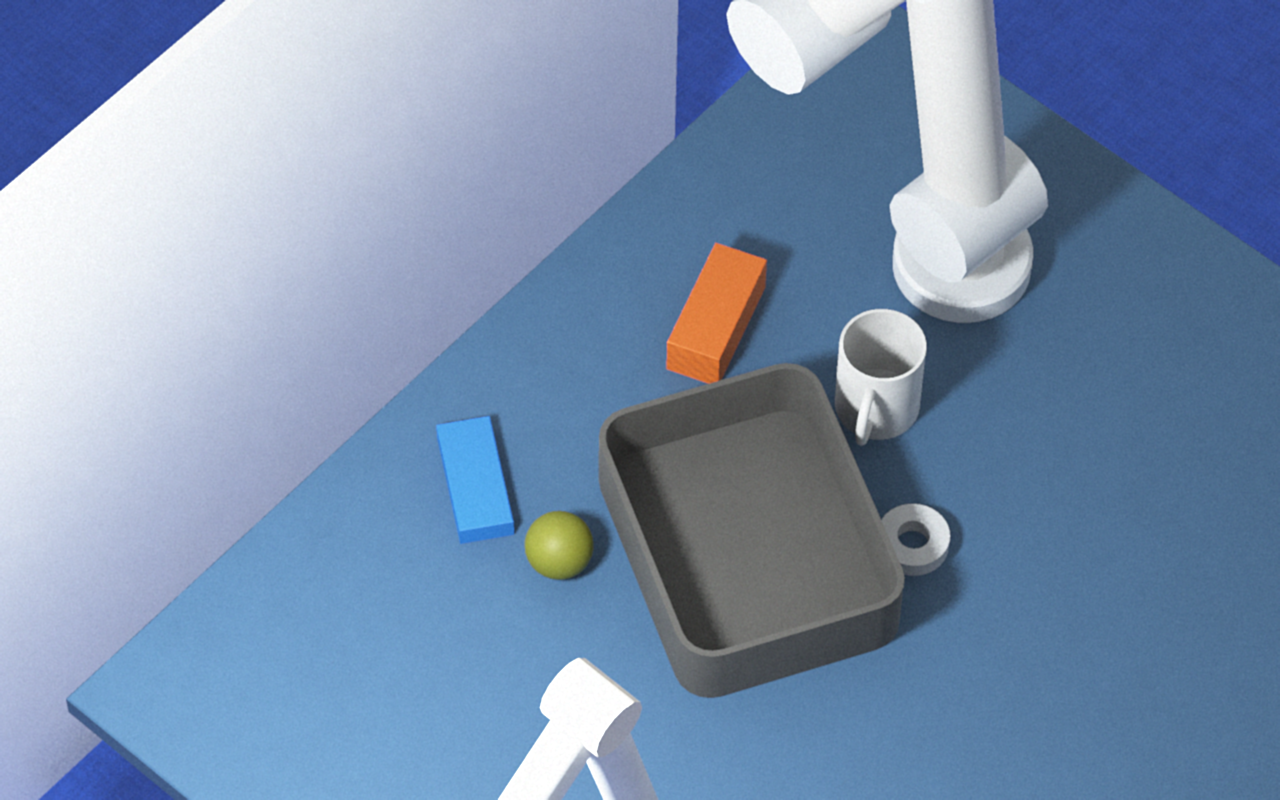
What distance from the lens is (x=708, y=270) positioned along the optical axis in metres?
4.544

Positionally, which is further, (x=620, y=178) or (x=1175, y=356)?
(x=620, y=178)

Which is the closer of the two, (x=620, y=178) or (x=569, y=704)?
(x=569, y=704)

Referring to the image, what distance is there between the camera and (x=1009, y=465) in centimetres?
448.1

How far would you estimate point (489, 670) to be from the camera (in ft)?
14.275

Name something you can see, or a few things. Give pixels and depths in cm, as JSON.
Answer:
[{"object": "bin", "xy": [749, 530], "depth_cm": 443.5}, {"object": "block", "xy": [475, 480], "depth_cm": 443.5}]

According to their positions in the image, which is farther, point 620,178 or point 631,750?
point 620,178

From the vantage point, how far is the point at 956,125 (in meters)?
4.373

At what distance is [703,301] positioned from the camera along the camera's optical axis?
14.841ft

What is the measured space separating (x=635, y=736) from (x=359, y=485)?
388 mm

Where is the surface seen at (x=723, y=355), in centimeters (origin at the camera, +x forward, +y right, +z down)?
(450.1, 8.3, -4.4)

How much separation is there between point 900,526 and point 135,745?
767 millimetres

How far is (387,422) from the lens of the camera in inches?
177.26

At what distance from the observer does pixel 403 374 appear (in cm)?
513.9

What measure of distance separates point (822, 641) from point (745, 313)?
0.392 m

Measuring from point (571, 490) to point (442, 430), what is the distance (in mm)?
140

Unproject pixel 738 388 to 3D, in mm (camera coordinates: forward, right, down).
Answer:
(4449, 96, -11)

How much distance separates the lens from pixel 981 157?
4.412 metres
